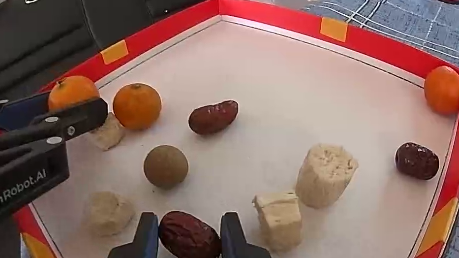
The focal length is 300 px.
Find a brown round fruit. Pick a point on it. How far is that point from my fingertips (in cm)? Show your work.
Where the fingertips would meet: pixel (189, 230), depth: about 12.9 cm
Brown round fruit: pixel (164, 162), depth: about 15.1 cm
Forward = object depth - fingertip depth = 15.1 - 12.9 = 2.2 cm
Right of the fingertips: about -1.2 cm
Down from the fingertips: about -2.9 cm
Distance = sqrt(forward^2 + right^2 + down^2) = sqrt(2.2^2 + (-1.2)^2 + (-2.9)^2) = 3.8 cm
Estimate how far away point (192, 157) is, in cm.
17.5
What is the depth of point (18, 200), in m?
0.099
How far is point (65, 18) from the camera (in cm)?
86.8
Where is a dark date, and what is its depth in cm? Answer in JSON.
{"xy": [415, 160], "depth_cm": 12.5}
